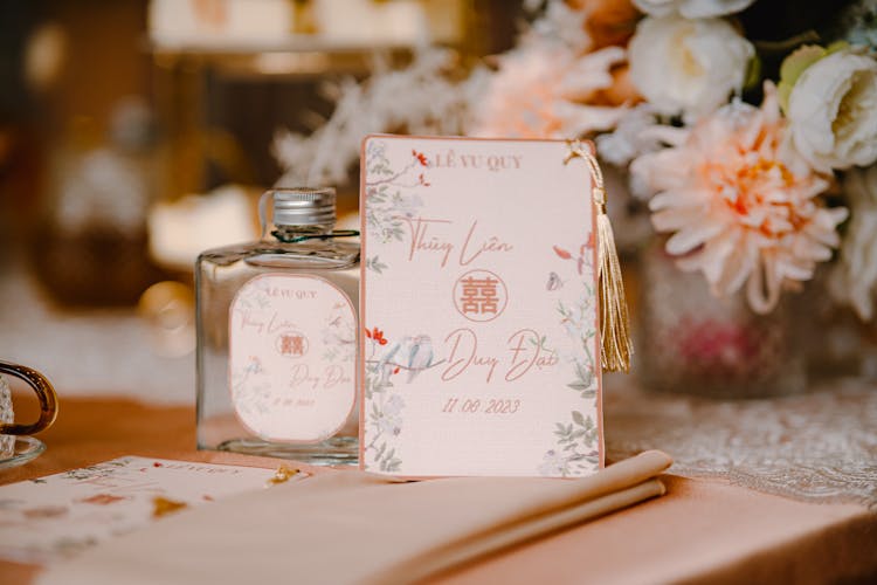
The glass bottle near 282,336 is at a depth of 25.3 in.
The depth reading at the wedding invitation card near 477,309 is 24.7 in.
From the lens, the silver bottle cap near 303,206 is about 25.2 in away.
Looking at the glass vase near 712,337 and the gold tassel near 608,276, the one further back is the glass vase.
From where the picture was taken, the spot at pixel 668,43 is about 28.8 in away.
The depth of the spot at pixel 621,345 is 24.7 in.
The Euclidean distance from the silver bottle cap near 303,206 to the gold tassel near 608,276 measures 5.5 in.
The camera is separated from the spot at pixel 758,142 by 28.1 in.
